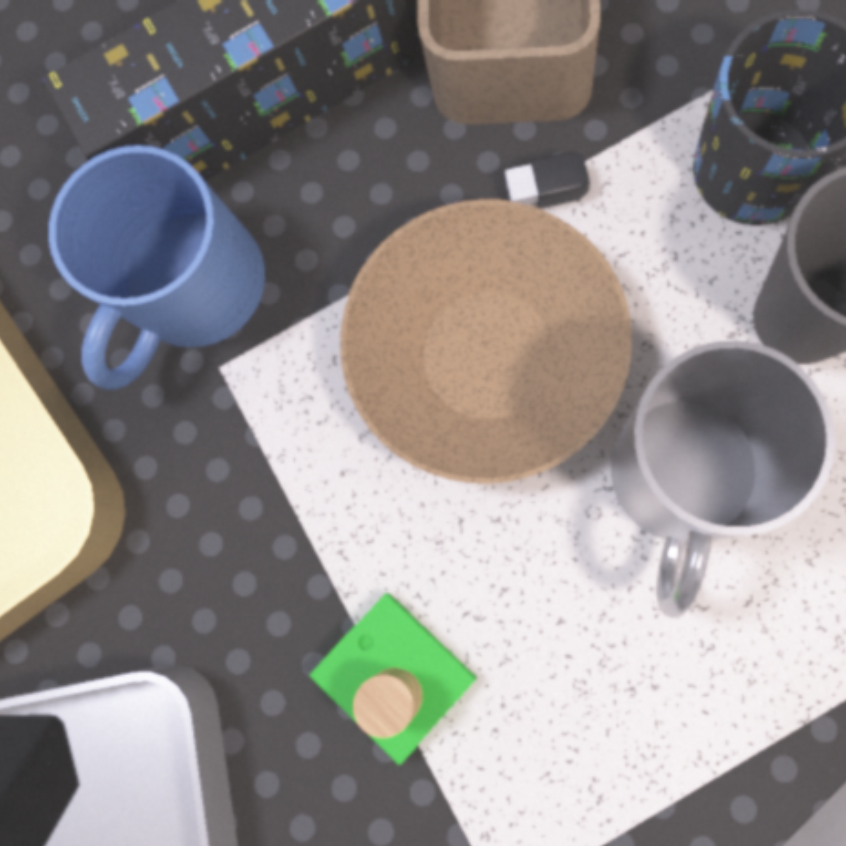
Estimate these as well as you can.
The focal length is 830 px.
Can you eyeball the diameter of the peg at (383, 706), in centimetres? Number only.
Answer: 2.8
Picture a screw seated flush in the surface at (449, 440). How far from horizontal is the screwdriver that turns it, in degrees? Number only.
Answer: 48
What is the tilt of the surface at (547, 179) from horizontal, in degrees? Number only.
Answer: 1
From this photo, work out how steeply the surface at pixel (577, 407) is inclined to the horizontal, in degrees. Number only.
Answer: 43
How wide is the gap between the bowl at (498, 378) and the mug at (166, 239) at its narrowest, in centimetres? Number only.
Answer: 6.0
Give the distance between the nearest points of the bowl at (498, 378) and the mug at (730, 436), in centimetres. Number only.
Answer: 0.8
